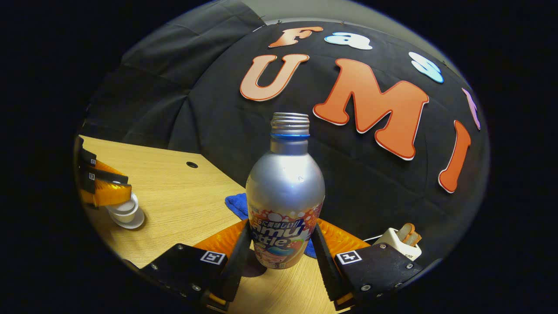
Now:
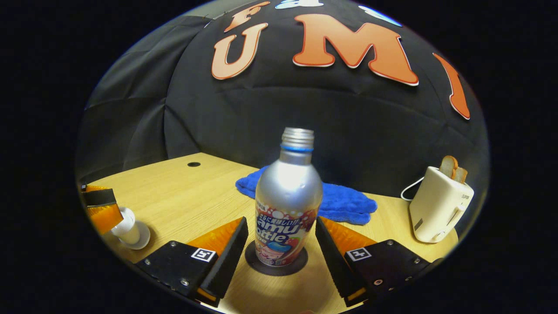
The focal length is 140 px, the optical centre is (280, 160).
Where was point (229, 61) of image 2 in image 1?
[259, 83]
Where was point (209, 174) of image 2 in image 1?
[203, 180]
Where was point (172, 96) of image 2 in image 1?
[196, 91]
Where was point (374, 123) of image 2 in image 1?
[355, 183]
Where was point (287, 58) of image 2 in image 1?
[309, 103]
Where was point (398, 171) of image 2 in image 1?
[361, 226]
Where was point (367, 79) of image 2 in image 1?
[367, 146]
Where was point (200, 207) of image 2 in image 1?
[190, 209]
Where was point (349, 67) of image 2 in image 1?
[357, 132]
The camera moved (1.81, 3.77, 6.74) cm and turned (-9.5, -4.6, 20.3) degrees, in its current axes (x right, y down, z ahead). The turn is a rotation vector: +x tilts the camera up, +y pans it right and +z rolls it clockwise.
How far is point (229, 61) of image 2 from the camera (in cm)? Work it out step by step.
In image 1: (259, 83)
Lens distortion: too large to triangulate
Depth by eye ~ 38.0 cm
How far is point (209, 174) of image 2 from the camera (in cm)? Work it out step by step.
In image 1: (203, 180)
Lens distortion: too large to triangulate
Depth by eye ~ 37.6 cm
